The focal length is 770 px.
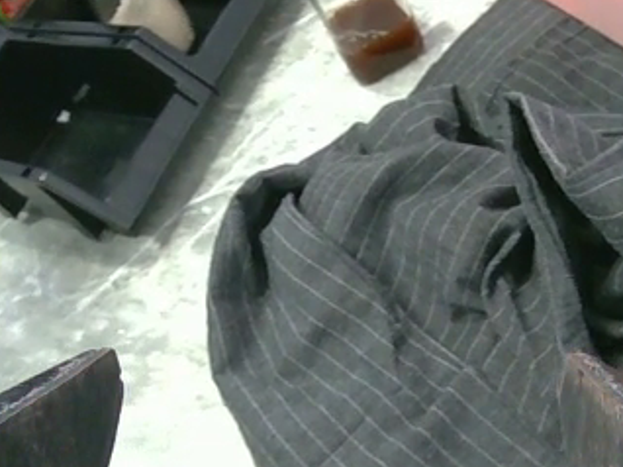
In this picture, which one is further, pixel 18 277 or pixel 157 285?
pixel 18 277

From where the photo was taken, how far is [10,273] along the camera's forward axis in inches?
23.01

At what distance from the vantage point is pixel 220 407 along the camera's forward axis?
438 mm

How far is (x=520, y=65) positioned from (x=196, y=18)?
0.297m

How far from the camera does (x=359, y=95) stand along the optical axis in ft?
1.745

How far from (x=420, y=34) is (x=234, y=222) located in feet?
0.625

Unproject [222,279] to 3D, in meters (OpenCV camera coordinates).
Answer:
(-0.048, 0.025, 0.424)

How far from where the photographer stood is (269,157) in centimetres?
53.5

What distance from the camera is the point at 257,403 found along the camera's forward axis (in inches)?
14.74

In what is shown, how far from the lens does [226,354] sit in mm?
405

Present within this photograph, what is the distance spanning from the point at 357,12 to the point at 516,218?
204 mm

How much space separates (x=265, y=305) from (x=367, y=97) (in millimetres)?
175

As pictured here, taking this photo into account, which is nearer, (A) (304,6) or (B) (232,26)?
(B) (232,26)

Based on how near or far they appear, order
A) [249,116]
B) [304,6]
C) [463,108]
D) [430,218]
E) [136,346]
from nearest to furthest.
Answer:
[430,218]
[463,108]
[136,346]
[249,116]
[304,6]

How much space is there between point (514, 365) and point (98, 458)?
0.238 metres

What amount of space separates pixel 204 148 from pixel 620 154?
0.350 m

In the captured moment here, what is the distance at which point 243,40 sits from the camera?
0.577m

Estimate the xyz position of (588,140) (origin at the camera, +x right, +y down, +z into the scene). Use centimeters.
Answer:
(11.0, -3.7, 30.0)

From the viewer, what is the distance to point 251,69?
59.7 cm

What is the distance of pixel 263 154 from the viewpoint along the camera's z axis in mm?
538

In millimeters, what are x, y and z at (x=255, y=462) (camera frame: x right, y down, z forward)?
(-27, 112, 376)

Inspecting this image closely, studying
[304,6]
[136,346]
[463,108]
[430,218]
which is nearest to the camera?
[430,218]

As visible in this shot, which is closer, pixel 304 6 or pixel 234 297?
pixel 234 297
